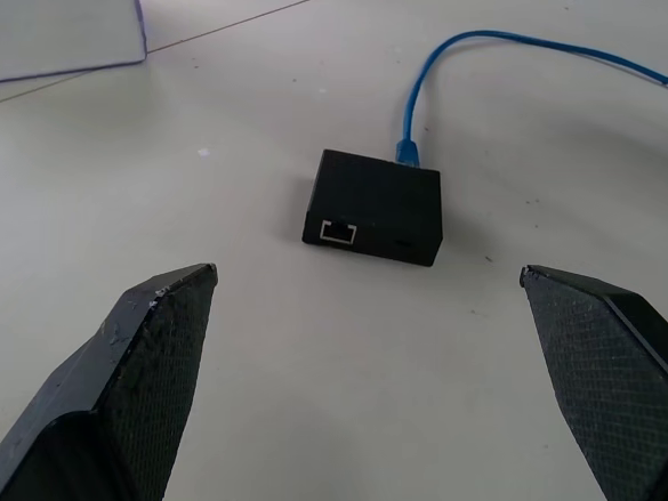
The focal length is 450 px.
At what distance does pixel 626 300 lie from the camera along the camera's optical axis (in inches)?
2.86

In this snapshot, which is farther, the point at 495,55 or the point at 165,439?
the point at 495,55

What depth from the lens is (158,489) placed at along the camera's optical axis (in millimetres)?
69

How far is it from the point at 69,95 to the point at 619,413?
271 mm

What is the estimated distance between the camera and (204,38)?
0.292m

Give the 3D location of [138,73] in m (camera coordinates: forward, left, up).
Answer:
(0.256, 0.113, 0.103)

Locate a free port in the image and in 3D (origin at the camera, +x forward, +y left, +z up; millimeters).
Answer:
(338, 229), at (179, -2, 8)

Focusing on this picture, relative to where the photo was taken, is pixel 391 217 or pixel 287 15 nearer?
pixel 391 217

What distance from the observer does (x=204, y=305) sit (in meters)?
0.093

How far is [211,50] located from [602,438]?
0.289 metres

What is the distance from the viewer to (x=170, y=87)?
251 millimetres

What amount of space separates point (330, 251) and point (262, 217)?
0.111 ft

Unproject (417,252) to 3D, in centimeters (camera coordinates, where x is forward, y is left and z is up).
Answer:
(18.2, -3.4, -0.1)

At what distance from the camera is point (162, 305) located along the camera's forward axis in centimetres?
7.2

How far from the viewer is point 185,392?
0.081 metres

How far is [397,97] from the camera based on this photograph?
0.899ft

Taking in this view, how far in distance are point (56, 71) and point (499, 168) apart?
240 millimetres

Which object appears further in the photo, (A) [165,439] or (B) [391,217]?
(B) [391,217]
